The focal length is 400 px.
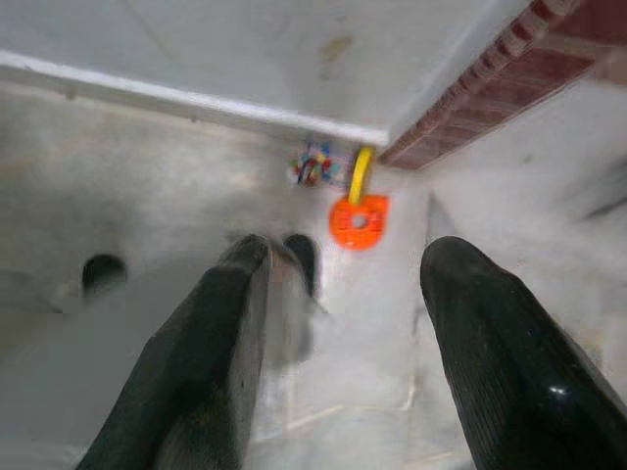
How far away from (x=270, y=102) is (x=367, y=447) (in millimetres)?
566

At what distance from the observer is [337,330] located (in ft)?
2.13

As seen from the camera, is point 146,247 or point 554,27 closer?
point 554,27

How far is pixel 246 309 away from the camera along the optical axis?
2.77 inches

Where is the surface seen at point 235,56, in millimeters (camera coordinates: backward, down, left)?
(-389, -174, 76)

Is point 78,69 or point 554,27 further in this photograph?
point 78,69

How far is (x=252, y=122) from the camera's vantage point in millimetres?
584

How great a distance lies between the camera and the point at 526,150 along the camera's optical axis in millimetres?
645

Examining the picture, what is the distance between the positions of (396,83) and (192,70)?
0.24m

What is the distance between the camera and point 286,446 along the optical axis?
2.147 feet

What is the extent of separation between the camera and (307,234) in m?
0.65

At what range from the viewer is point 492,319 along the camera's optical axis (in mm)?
67

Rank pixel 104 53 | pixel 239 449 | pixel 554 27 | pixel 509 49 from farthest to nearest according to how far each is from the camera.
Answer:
1. pixel 104 53
2. pixel 509 49
3. pixel 554 27
4. pixel 239 449

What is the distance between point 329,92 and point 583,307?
0.57 metres

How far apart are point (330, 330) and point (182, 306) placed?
1.974 feet

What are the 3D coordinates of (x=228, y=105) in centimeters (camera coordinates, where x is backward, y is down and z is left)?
(-55.1, -17.7, 11.7)

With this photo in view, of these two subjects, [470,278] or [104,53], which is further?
[104,53]

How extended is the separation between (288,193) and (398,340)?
0.989 ft

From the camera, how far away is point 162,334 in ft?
0.21

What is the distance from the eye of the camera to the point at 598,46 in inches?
7.75

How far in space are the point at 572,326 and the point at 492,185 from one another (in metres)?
0.28

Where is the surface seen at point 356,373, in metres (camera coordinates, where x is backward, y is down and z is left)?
(-0.653, 0.233, -0.072)

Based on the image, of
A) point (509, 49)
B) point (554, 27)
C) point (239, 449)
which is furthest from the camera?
point (509, 49)
